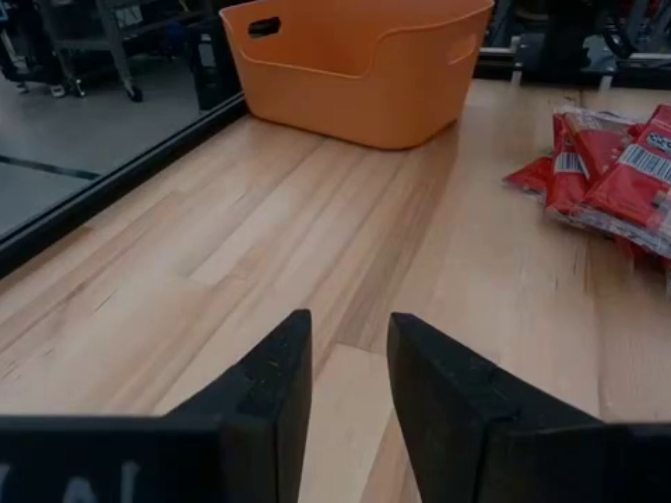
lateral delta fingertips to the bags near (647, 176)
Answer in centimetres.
20.9 cm right.
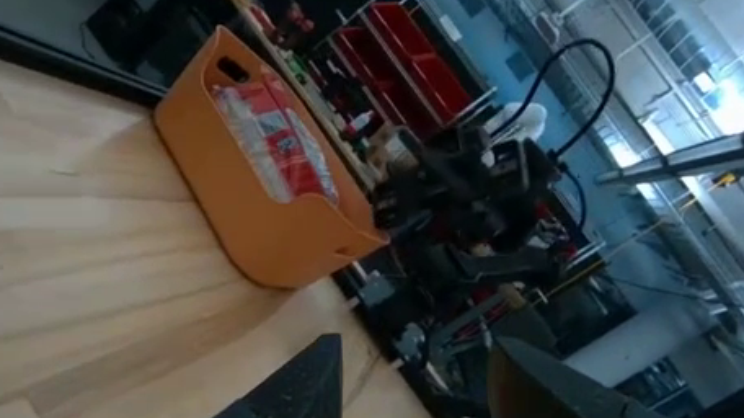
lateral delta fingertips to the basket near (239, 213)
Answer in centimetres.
14.3 cm left.
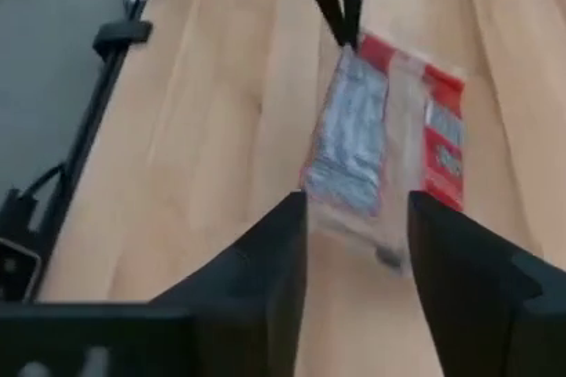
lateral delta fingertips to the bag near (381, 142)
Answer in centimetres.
2.5 cm right.
